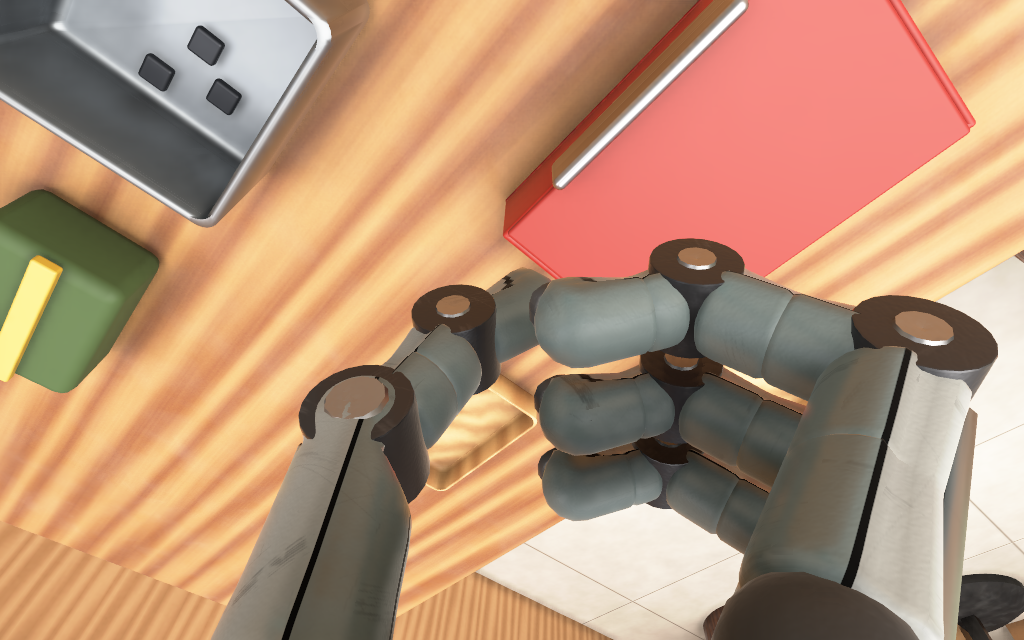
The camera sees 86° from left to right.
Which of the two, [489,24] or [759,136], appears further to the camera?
[489,24]

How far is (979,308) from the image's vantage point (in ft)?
4.427

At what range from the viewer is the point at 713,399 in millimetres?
87

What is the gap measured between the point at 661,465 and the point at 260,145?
264 millimetres

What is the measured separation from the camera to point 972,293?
4.345 feet

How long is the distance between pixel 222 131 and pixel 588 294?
357 mm

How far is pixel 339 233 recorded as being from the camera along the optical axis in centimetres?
40.0

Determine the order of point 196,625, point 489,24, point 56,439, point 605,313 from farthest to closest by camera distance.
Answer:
point 196,625, point 56,439, point 489,24, point 605,313

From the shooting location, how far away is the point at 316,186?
0.379 meters

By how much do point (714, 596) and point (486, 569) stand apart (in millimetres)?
916

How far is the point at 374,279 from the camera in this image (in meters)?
0.423

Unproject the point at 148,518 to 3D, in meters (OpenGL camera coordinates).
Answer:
(-0.410, -0.224, -0.626)

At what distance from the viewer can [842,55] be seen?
0.268 metres

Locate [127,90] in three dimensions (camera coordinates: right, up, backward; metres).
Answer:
(-0.228, 0.136, -0.329)

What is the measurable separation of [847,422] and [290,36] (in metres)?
0.353

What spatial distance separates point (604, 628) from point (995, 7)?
8.466 ft

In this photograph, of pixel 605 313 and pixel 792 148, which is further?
pixel 792 148

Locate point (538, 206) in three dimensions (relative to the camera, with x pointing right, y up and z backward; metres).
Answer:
(0.015, 0.066, -0.320)

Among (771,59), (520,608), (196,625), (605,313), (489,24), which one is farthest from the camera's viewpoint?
(520,608)

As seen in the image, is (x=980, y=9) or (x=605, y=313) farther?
(x=980, y=9)

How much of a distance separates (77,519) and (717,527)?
2.549 feet

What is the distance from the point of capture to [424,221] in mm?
392

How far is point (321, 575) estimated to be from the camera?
0.063 meters
